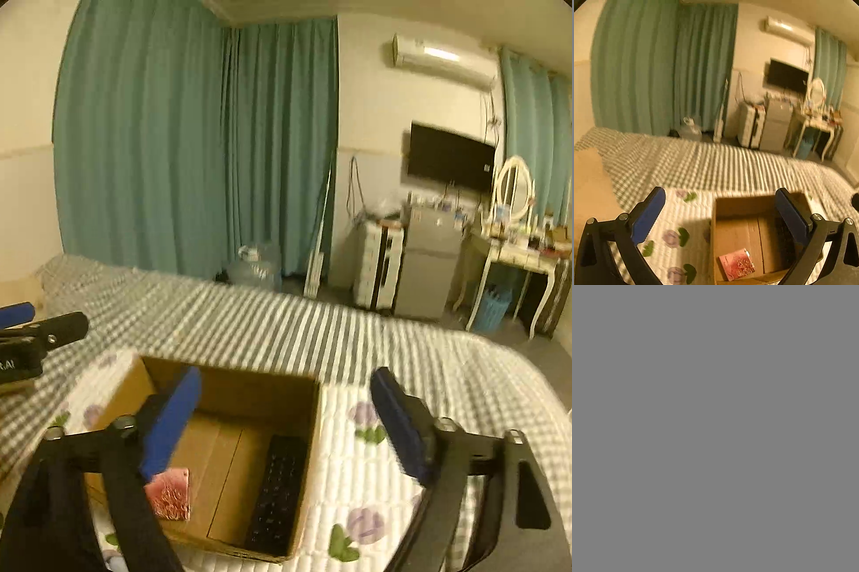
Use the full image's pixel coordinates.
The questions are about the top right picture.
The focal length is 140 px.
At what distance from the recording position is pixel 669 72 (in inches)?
70.85

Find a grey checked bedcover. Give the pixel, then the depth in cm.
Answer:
(703, 162), 49.7 cm

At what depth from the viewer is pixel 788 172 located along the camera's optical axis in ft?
1.591

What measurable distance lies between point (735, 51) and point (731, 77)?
0.447m

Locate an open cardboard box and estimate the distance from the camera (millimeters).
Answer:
(746, 199), 266 millimeters

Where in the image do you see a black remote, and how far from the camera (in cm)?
(783, 236), 25.9 cm

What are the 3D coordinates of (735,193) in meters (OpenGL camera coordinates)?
(0.059, -0.156, -0.394)

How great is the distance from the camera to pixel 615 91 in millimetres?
809

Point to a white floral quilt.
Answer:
(681, 219)

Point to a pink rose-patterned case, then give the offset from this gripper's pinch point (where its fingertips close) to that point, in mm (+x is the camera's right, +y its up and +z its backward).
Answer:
(736, 263), offset (42, -230, -81)

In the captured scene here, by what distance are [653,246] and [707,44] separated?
2.387 meters

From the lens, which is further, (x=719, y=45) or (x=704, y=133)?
(x=704, y=133)

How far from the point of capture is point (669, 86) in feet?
6.361

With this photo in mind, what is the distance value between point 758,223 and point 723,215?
0.345 feet

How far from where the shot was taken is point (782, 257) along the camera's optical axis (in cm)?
21.3

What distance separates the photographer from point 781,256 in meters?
0.216

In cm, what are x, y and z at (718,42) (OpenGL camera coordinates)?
(2.3, 162.5, -175.3)

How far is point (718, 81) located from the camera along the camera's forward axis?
2041 millimetres

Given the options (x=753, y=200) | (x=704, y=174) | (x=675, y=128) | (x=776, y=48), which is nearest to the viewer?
(x=753, y=200)

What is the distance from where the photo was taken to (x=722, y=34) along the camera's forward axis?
1.660 meters

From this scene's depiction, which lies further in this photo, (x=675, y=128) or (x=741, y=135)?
(x=675, y=128)

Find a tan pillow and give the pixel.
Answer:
(576, 197)

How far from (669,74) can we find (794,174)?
2.063m
